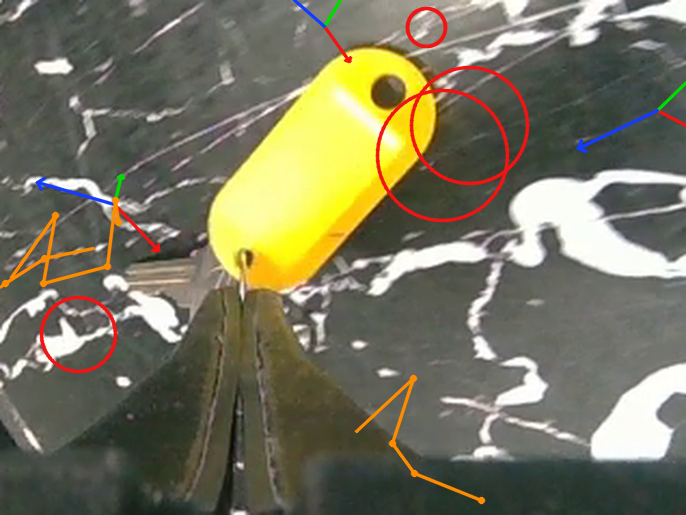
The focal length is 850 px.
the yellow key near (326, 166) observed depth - 14.2 cm
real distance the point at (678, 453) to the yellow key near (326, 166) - 8.3 cm
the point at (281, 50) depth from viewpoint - 15.0 cm
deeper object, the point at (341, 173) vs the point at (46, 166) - the point at (46, 166)
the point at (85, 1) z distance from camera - 16.2 cm
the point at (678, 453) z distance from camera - 16.2 cm
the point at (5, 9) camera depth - 17.1 cm
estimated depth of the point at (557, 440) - 17.2 cm
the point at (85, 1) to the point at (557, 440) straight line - 12.7 cm
